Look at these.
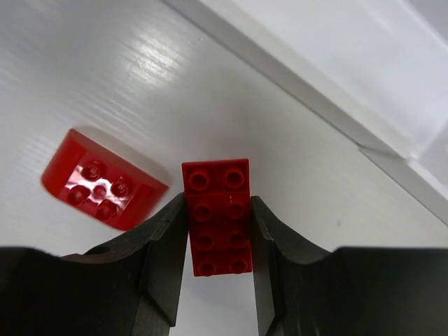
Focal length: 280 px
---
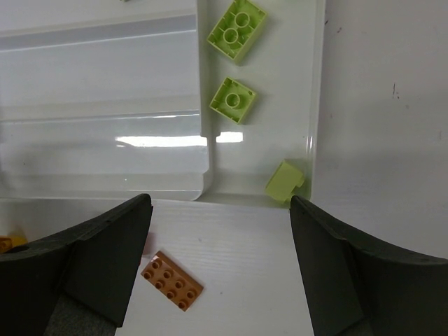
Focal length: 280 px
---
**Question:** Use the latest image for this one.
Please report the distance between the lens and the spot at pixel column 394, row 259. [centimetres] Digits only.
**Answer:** 6.4

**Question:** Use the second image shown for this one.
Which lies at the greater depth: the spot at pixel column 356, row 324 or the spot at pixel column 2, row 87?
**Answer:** spot at pixel column 2, row 87

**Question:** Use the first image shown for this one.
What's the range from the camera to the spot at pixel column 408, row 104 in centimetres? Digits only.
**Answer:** 17.7

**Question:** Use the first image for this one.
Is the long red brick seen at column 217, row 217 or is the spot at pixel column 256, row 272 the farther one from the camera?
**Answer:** long red brick seen at column 217, row 217

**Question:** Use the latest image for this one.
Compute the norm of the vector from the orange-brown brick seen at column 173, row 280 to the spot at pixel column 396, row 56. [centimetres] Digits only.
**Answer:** 30.5

